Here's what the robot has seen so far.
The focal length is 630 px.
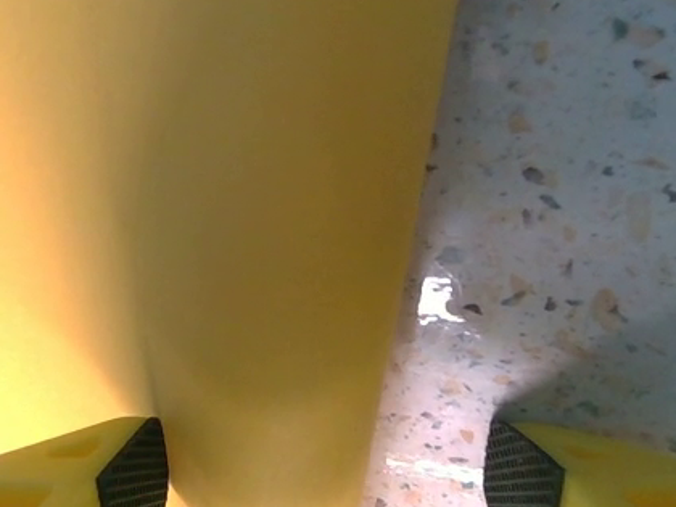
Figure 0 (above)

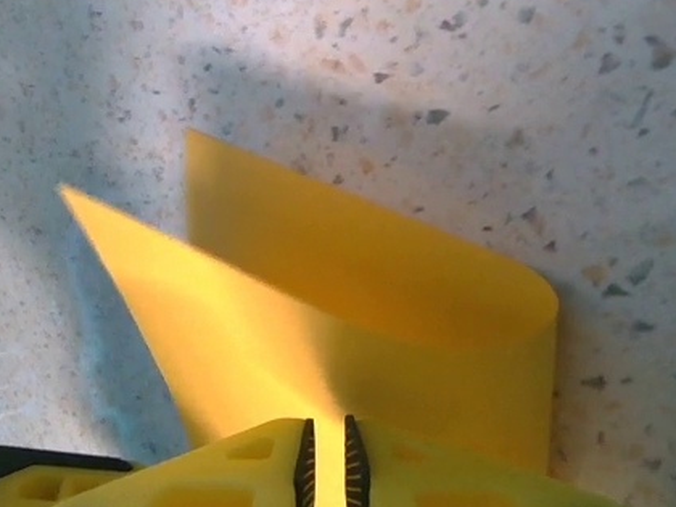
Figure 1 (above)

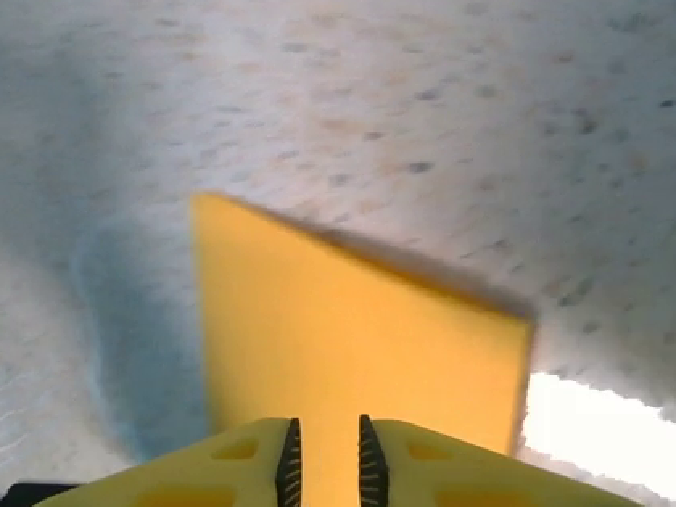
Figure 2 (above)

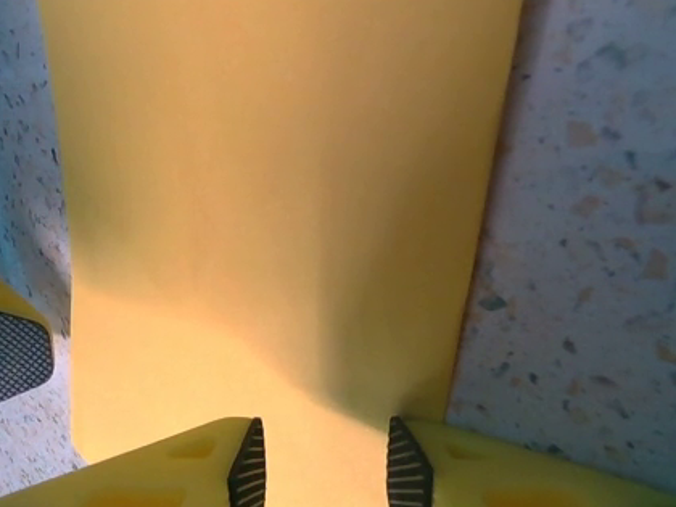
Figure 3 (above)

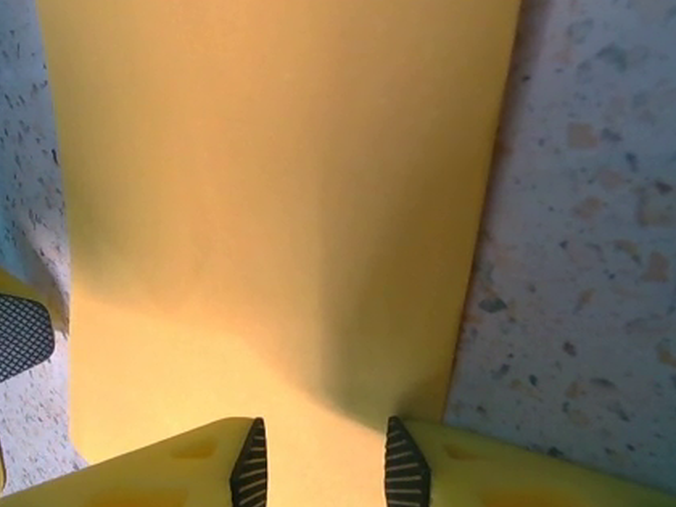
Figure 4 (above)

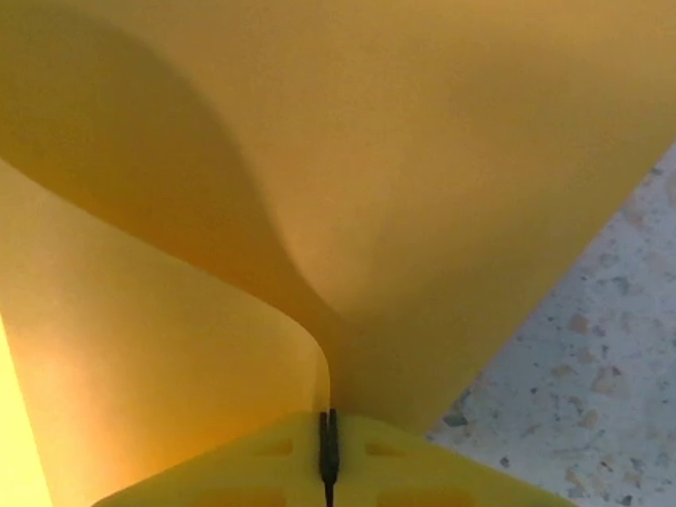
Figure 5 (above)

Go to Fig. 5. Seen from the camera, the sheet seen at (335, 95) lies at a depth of 9 cm.
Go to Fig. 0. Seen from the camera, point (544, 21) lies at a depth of 7 cm.
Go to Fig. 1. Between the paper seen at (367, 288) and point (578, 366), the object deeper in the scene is the paper seen at (367, 288).
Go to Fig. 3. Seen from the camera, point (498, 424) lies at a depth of 8 cm.
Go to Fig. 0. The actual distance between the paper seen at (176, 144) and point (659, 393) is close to 7 cm.
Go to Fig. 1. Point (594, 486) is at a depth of 9 cm.
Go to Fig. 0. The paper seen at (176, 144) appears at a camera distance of 9 cm.
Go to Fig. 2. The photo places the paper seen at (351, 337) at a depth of 14 cm.
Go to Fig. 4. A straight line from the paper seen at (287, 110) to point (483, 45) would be 3 cm long.
